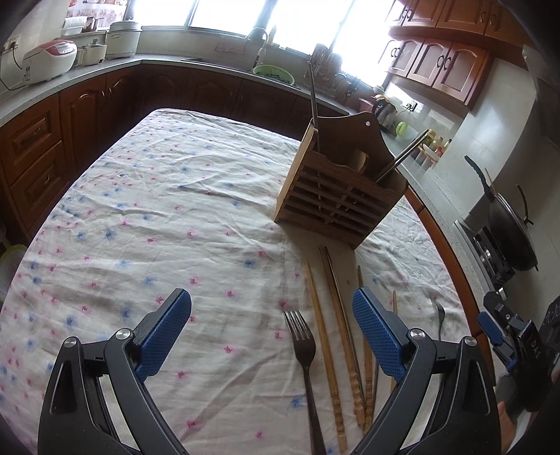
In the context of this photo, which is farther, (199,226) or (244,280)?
(199,226)

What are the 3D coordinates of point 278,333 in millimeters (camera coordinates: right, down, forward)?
(9, 102, 194)

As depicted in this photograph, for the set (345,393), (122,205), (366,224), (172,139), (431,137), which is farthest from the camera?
(431,137)

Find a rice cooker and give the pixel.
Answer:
(48, 61)

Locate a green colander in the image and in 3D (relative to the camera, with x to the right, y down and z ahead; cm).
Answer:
(273, 71), at (3.0, -116.1, 127.8)

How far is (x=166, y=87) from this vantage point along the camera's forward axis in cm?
104.0

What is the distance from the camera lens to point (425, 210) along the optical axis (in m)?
0.582

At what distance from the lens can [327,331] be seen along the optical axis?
0.212m

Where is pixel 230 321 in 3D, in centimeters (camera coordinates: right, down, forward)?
(-3.6, 8.6, 18.7)

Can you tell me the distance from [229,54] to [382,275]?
1.850 metres

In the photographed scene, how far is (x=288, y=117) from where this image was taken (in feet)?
4.068

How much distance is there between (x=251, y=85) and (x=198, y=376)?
4.494 feet

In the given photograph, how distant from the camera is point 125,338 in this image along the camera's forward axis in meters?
0.062

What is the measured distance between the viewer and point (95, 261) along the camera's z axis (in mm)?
168

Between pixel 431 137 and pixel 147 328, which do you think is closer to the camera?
pixel 147 328

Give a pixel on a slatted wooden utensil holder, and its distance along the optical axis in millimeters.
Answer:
[335,195], 265 millimeters

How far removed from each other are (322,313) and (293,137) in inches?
52.18

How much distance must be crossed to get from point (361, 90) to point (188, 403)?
2.069 m

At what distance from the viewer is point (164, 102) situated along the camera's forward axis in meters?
1.112

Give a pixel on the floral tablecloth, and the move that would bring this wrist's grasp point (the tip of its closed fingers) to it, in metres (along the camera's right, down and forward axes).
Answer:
(157,217), offset (-0.134, -0.050, 0.106)

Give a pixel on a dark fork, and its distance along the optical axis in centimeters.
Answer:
(304, 350), 17.9 centimeters

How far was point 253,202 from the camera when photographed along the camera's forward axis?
312mm
